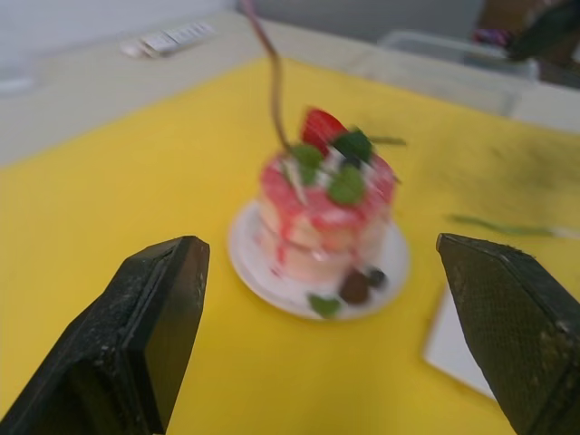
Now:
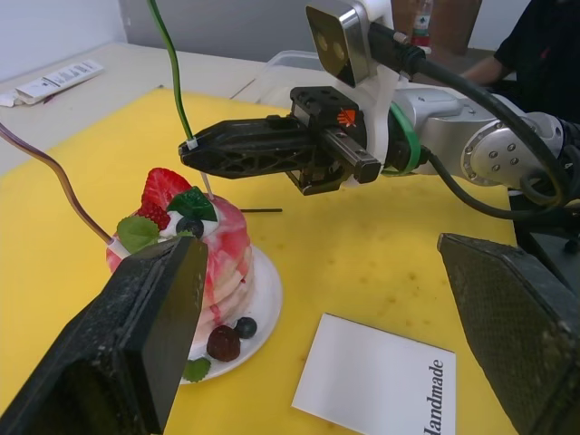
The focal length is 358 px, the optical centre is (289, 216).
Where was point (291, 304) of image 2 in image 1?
[413, 268]
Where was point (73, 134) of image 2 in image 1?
[194, 86]
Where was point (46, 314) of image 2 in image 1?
[181, 236]
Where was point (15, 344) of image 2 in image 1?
hidden
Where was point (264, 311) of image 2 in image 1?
[390, 267]
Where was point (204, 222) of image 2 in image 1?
[363, 164]
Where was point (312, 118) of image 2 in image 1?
moved
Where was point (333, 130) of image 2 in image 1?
moved
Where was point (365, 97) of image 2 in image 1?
moved
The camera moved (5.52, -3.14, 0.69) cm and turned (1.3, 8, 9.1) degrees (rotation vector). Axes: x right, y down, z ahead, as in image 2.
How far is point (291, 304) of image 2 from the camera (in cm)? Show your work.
In image 1: (413, 268)
Lens distortion: small
Corrected for the turn = (413, 268) rotated by (-1.3, -8, -9.1) degrees = (367, 258)
Shift in x = 367 - 291 = 76 px
Pixels from centre = 367 - 289 = 78 px
Depth = (focal length · move right - pixels from centre · move ahead) / shift = (358 · 5.52 - 78 · 0.69) / 76 = (1976.16 - 53.82) / 76 = 1922.34 / 76 = 25.3 cm
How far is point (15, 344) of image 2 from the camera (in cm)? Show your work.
In image 1: hidden, so can't triangulate
Estimated depth ≈ 22.3 cm
